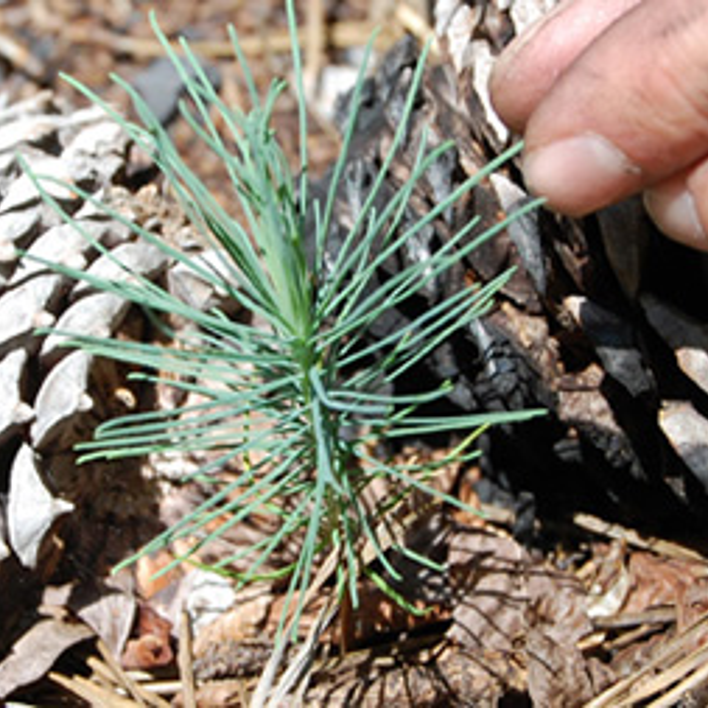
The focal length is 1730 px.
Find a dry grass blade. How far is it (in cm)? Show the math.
Pixel: (222, 46)
Edges: (71, 40), (370, 37)
Apparent size = sqrt((370 - 71)^2 + (40 - 37)^2) = 299 px
Physical size: about 4.8 cm
Distance = focal length * physical size / apparent size = 1730 * 4.8 / 299 = 27.8 cm
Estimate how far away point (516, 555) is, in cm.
20.7
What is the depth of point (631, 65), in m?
0.16
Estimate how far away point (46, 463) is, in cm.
19.5
